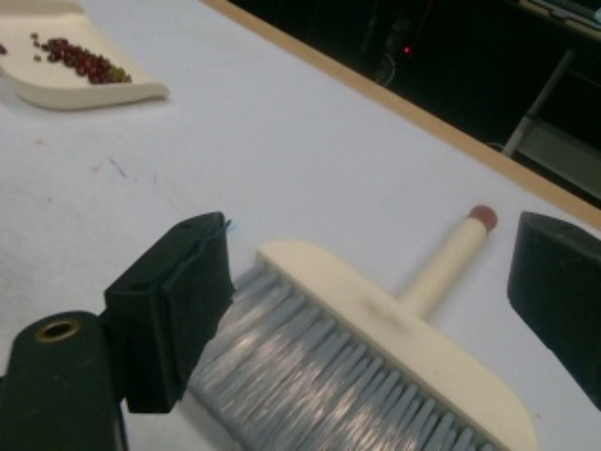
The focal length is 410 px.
**Question:** Compared with point column 352, row 213, is point column 348, row 352 closer to the camera? Return JSON.
**Answer:** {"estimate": true}

**Question:** Compute the depth of point column 77, row 295 in camera coordinates. Give it in m. Return JSON.
**Answer:** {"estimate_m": 0.204}

**Question:** I'm trying to tell which is farther from the camera, point column 325, row 49 or point column 333, row 275. Return JSON.
**Answer:** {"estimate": "point column 325, row 49"}

**Question:** Which of point column 474, row 346 and point column 186, row 192 is the camera farther from? Return JSON.
**Answer:** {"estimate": "point column 186, row 192"}

**Question:** Tell me how far it is between point column 186, row 192 and point column 352, row 213. Give it in m. Return JSON.
**Answer:** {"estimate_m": 0.115}

